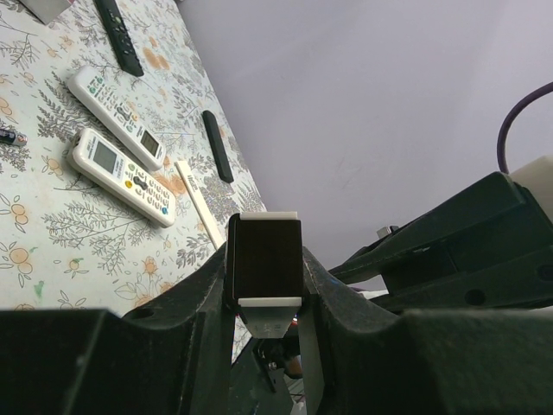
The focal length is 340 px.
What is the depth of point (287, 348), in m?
0.542
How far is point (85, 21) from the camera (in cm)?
42.9
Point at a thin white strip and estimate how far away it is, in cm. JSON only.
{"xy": [210, 224], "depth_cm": 51.3}
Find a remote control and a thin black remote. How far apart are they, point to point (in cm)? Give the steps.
Remote control: pixel (92, 156), depth ≈ 31.2 cm
Thin black remote: pixel (221, 160), depth ≈ 63.8 cm
Gap across the image ≈ 8.6 cm
Depth gap = 63.8 − 31.2 = 32.6 cm
Distance = √(gap across the image² + depth gap²) = √(8.6² + 32.6²) = 33.7 cm
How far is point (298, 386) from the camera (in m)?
0.568
